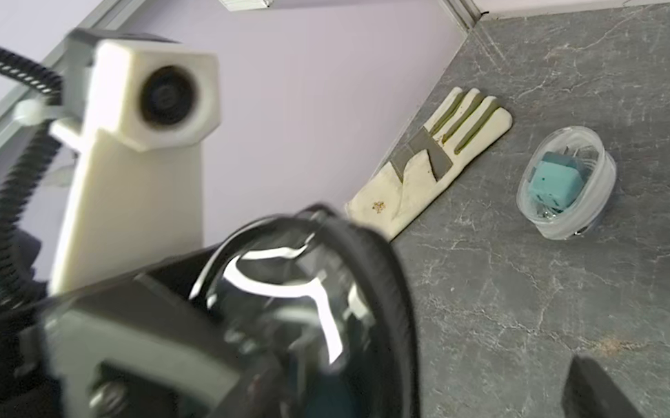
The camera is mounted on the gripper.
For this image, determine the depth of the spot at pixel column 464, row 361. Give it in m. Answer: About 0.437 m
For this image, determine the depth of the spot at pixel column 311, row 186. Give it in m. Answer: About 0.717 m
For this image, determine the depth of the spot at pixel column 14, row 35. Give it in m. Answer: About 0.553 m
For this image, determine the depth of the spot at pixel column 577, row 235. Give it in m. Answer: About 0.406 m
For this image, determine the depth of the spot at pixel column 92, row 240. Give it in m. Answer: About 0.150 m
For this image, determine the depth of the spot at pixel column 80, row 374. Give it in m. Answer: About 0.138 m
